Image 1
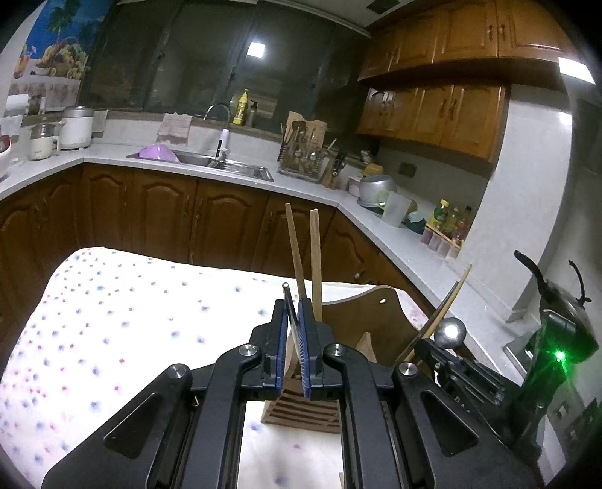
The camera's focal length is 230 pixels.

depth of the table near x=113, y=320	25.4 centimetres.
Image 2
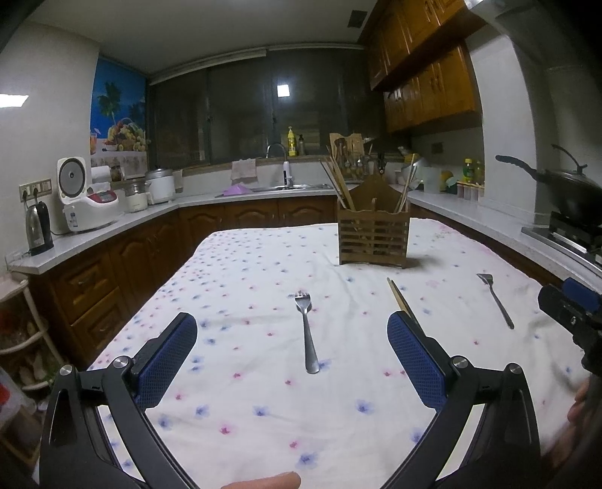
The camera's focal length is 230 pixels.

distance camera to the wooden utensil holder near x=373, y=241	44.3 centimetres.
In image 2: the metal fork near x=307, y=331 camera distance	28.6 centimetres.
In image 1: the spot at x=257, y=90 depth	143.6 centimetres.
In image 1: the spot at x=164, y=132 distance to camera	127.7 centimetres.
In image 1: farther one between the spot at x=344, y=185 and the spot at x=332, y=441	The spot at x=344, y=185.
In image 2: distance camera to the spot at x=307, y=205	144.4 centimetres.
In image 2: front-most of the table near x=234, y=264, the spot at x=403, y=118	The table near x=234, y=264.
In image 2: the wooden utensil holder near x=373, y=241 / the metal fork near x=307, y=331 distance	24.5 centimetres.
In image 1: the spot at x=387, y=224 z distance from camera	107.6 centimetres.
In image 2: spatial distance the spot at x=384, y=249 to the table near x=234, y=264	32.5 centimetres.
